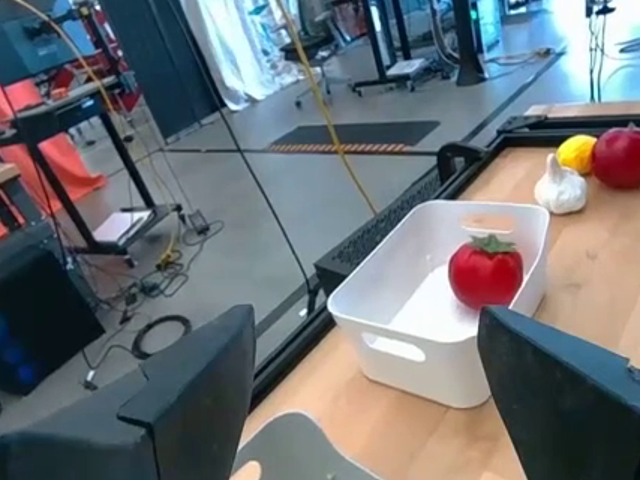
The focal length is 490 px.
[request] What's the range from the camera to the spot at (x=18, y=8)?
Options: 1.55 m | 2.50 m
[reply] 2.50 m
[request] Which is farther out, the spot at (x=553, y=44) or the spot at (x=290, y=201)?
Options: the spot at (x=553, y=44) | the spot at (x=290, y=201)
[reply] the spot at (x=553, y=44)
[request] Camera distance of the spot at (x=567, y=54)?
Options: 2.54 m | 4.09 m | 0.98 m | 1.58 m
[reply] 4.09 m
[request] Any idea how far the spot at (x=567, y=54) is from the spot at (x=18, y=8)?
Options: 14.76 m | 7.67 m | 3.99 m
[reply] 3.99 m
